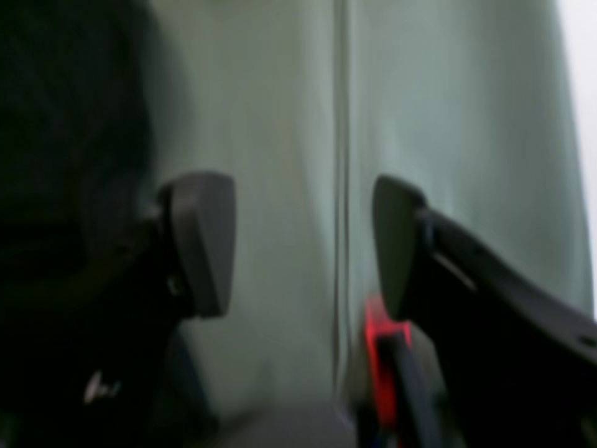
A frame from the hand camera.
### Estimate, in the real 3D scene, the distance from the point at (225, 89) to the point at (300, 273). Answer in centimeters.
12.9 cm

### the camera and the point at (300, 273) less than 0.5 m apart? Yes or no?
yes

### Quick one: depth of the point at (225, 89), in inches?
8.8 in

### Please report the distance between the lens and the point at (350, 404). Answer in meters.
0.206 m

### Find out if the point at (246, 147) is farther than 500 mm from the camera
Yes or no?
no

